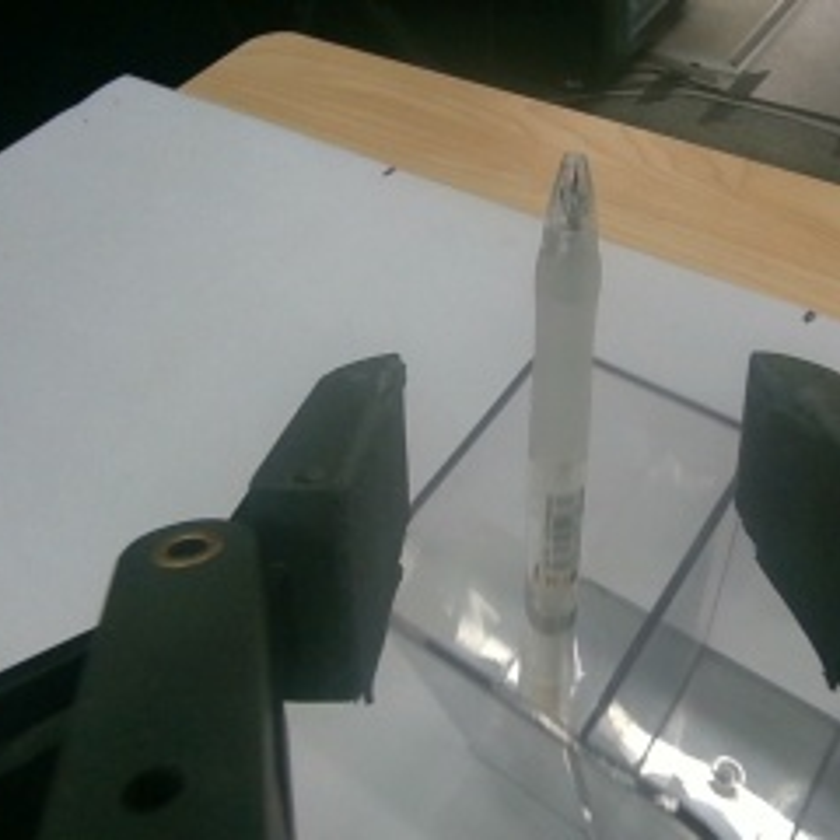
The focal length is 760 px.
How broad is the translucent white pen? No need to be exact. approximately 1 centimeter
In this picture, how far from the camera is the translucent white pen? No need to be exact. approximately 13 centimeters
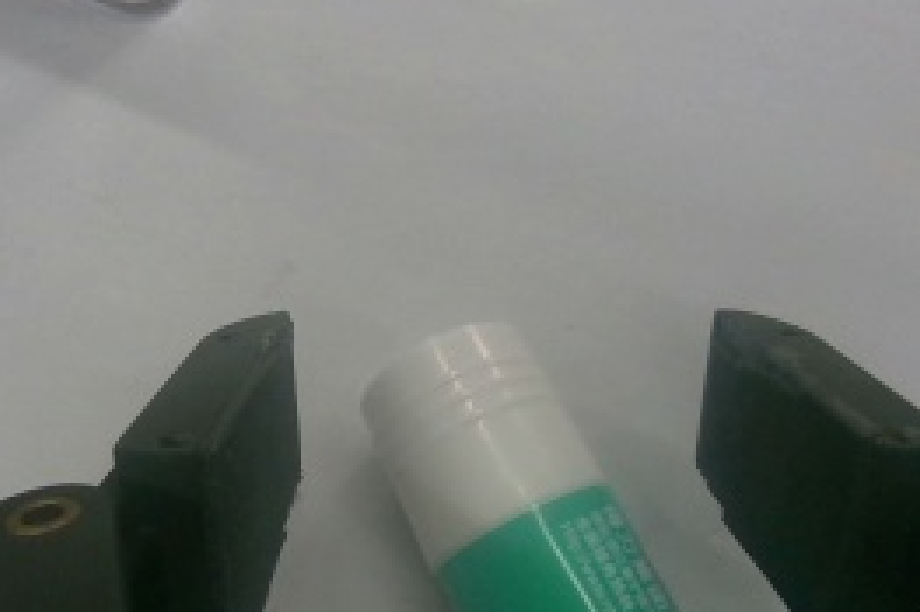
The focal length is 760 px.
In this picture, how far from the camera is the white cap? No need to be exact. approximately 9 centimeters
